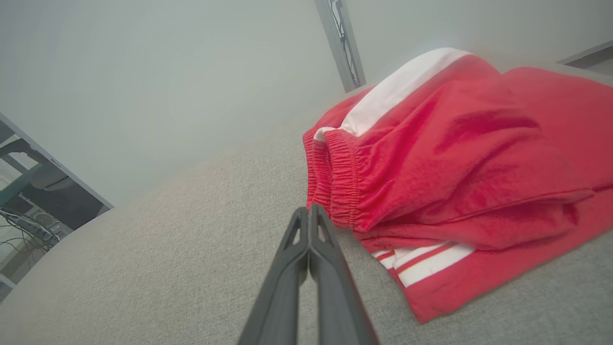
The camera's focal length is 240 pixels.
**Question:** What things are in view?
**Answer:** Red and white garment, gripper, grey surface, pale panels

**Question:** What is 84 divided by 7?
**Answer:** 84 divided by 7 is 12.

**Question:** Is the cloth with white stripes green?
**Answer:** No, it's red

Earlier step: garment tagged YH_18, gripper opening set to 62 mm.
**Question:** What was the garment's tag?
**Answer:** YH_18

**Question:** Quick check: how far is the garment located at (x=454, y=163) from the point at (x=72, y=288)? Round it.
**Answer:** Approximately 49 centimeters.

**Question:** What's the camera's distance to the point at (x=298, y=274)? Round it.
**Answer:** Approximately 7 centimeters.

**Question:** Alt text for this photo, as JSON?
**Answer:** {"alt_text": "A dark gripper pointing toward a crumpled red garment with white stripes on a grey surface"}

